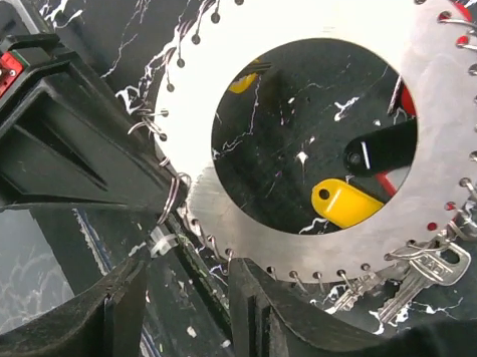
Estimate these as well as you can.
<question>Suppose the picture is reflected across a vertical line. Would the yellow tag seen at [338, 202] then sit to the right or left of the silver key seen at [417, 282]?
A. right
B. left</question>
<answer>A. right</answer>
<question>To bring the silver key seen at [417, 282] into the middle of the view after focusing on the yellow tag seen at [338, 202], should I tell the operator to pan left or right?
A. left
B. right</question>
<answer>B. right</answer>
